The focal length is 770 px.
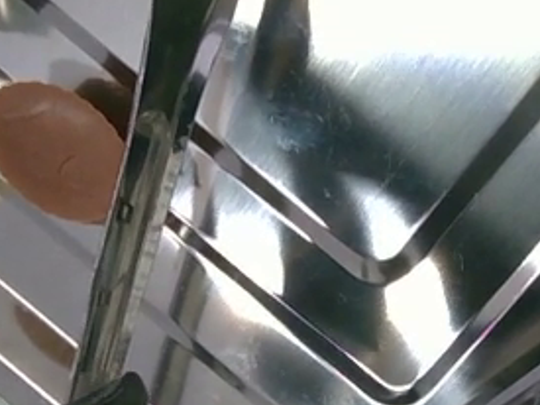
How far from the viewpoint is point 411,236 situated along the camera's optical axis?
6.55 inches

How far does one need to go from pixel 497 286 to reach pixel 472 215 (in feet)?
0.054

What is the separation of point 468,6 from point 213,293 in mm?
87

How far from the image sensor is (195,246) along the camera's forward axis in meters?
0.187

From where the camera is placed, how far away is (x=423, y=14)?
15.7 centimetres

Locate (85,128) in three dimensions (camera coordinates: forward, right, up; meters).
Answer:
(0.172, -0.038, 0.015)

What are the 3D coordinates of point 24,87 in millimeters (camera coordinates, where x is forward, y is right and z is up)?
(174, -50, 23)

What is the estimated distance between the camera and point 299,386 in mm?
184

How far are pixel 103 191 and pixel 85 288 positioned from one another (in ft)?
0.131

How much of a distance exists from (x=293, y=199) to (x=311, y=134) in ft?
0.049

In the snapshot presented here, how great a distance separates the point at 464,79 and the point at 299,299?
2.44 inches

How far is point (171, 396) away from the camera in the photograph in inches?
7.81

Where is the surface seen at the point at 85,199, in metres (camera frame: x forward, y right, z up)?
(0.172, -0.039, 0.000)

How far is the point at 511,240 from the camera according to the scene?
15.8 centimetres

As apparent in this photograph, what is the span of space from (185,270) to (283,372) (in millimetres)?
34

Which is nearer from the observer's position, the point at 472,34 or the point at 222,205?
the point at 472,34

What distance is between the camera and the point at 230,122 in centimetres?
17.8

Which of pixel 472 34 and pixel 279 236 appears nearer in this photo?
pixel 472 34

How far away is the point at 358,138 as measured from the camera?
0.548ft

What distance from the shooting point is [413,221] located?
16.5cm
